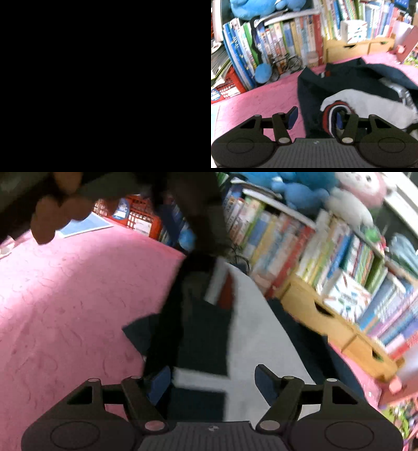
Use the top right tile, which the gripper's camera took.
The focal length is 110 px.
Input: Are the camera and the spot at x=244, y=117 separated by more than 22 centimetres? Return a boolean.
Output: true
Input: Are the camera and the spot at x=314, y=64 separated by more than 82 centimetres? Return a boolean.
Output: false
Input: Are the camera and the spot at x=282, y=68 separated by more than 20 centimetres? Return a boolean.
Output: true
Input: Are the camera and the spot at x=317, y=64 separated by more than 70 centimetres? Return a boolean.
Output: false
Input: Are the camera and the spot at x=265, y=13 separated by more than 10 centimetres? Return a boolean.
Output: true
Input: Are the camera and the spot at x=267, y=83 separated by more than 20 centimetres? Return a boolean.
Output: true
